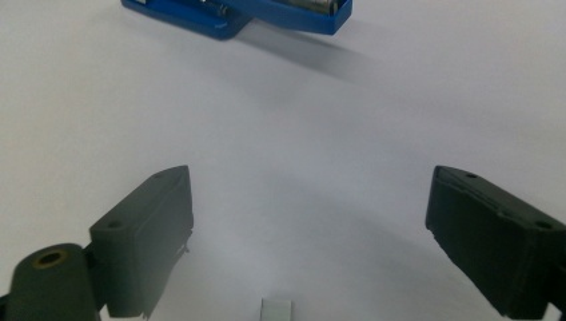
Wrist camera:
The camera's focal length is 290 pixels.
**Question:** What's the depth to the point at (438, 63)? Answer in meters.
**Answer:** 0.175

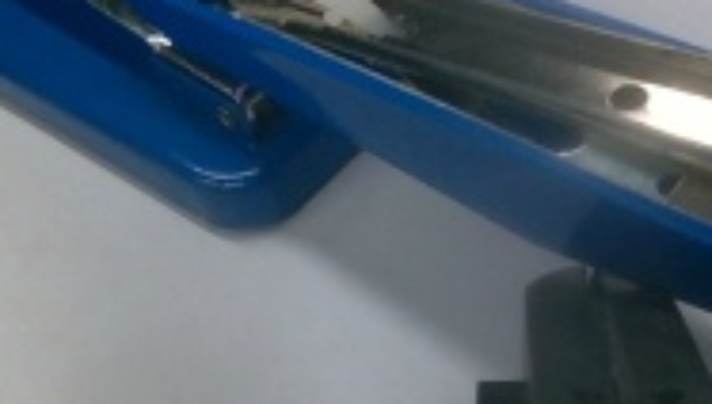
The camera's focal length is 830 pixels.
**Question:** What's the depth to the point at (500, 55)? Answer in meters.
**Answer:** 0.099

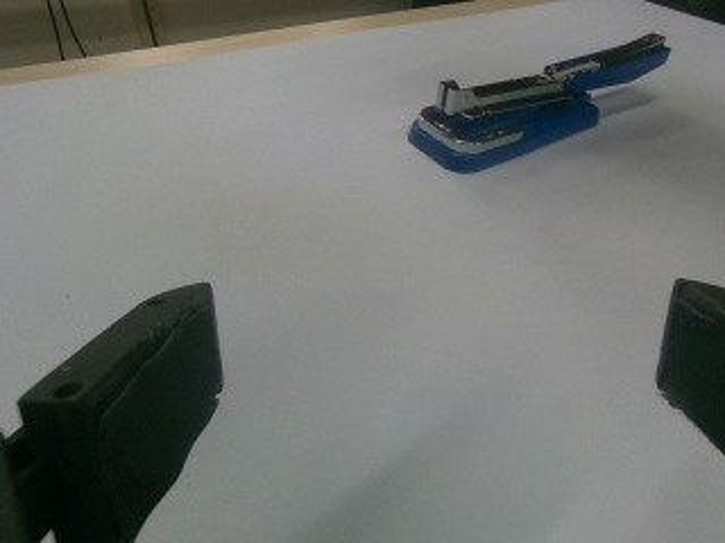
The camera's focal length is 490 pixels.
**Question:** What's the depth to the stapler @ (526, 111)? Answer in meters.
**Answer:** 0.298

